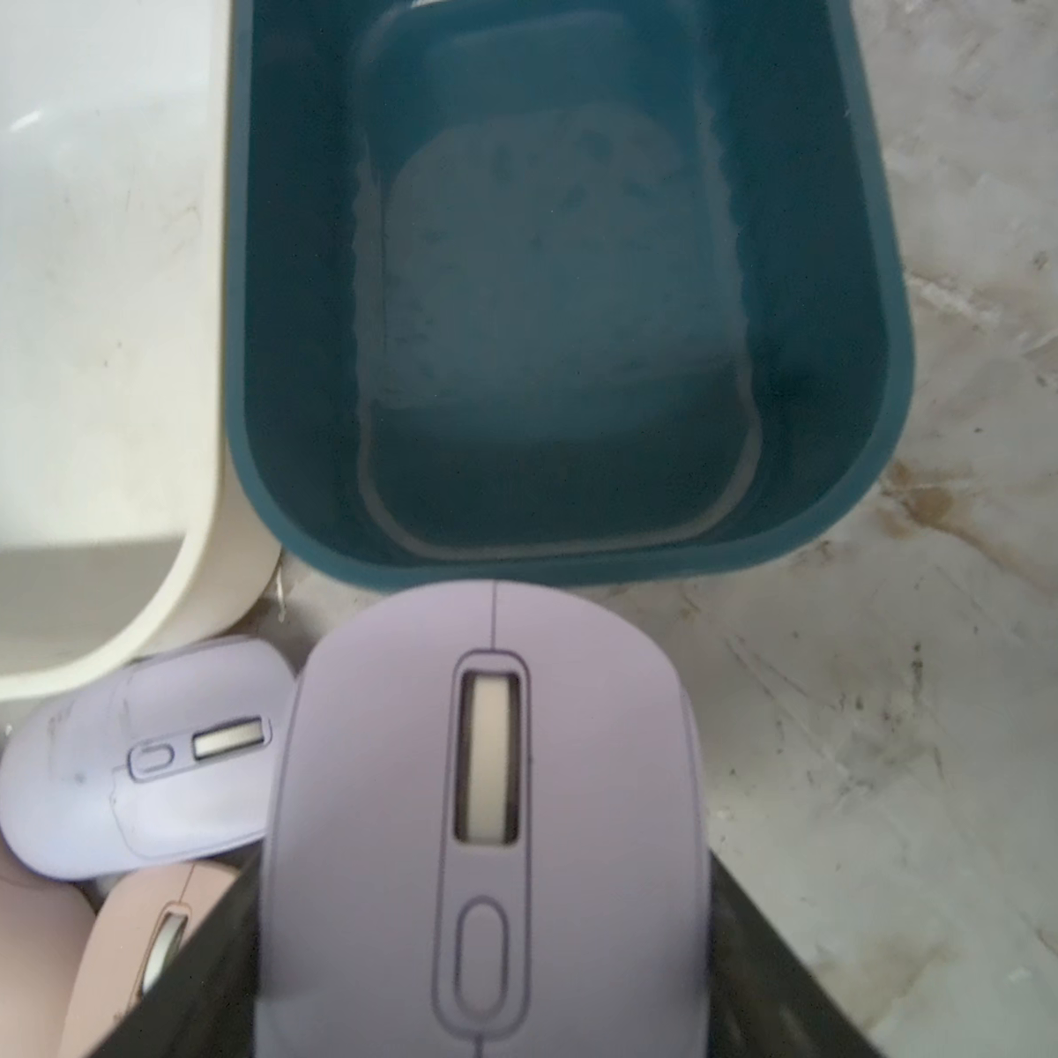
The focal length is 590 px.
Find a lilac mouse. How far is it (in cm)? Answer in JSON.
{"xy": [483, 734], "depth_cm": 7.3}
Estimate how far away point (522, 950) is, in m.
0.06
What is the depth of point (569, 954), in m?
0.06
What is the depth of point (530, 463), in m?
0.20
